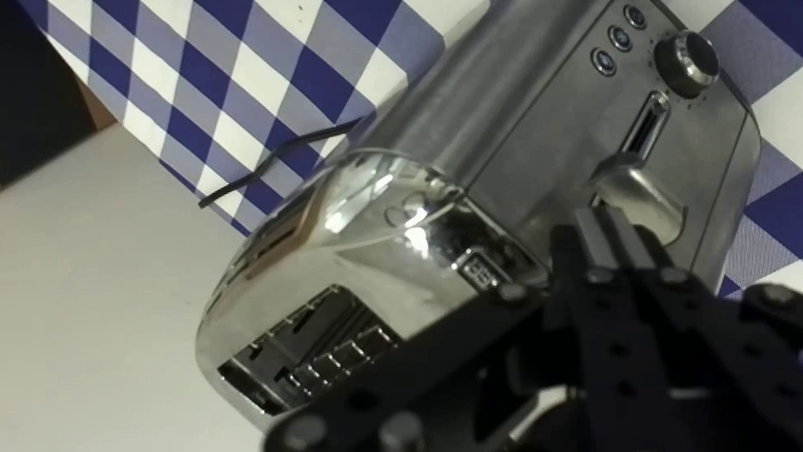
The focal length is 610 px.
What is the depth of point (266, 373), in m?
0.310
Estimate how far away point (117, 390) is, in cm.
65.5
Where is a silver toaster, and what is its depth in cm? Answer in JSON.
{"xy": [525, 105], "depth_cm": 21.3}
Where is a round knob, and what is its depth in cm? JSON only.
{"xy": [687, 63], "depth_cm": 25.7}
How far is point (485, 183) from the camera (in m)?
0.187
